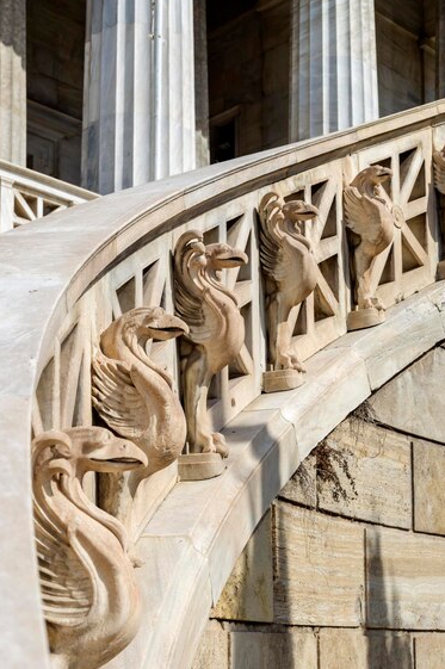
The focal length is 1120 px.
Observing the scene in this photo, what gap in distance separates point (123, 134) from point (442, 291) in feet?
22.8

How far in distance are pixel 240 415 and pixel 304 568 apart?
712mm

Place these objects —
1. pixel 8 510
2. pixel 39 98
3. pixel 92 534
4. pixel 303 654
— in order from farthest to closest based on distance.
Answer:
pixel 39 98 → pixel 303 654 → pixel 92 534 → pixel 8 510

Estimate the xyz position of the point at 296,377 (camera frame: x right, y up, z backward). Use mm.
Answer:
(340, -197, -5163)

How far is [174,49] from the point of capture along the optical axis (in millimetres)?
13214

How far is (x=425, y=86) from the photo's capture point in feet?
79.8

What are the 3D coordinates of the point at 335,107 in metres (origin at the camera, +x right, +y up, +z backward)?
(1.50, 2.99, -14.80)

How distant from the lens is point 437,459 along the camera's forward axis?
608cm

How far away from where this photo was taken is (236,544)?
4320 millimetres

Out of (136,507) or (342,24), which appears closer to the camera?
(136,507)

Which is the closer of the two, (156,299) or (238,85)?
(156,299)

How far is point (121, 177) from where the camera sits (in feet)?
40.5

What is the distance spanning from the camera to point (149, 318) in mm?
3709

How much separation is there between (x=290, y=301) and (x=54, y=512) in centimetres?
278

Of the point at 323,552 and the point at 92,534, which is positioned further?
the point at 323,552

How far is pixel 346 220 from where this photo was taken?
6102 mm

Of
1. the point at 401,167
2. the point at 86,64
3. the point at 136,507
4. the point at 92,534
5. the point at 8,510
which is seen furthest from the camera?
the point at 86,64

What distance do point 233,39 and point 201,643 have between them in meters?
21.3

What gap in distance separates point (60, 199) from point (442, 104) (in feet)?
15.7

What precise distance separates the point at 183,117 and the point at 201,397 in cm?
897

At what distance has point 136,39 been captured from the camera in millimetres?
12901

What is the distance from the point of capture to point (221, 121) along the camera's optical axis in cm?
2408

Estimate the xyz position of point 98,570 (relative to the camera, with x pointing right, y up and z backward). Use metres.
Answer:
(-0.30, -0.57, -2.70)
